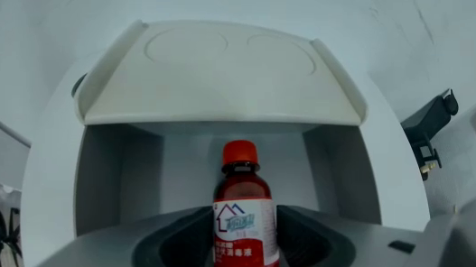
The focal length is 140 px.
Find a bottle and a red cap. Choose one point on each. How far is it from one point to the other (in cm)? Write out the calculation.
Bottle: at (246, 252), depth ~ 6.8 cm
Red cap: at (236, 151), depth ~ 9.6 cm
Gap in the image plane ~ 6.0 cm
Depth gap = 9.6 - 6.8 = 2.8 cm
Straight-line distance = sqrt(gap in the image plane**2 + depth gap**2) = sqrt(6.0**2 + 2.8**2) = 6.6 cm
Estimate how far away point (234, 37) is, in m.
0.117
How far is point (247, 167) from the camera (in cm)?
9.7
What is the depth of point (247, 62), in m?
0.102
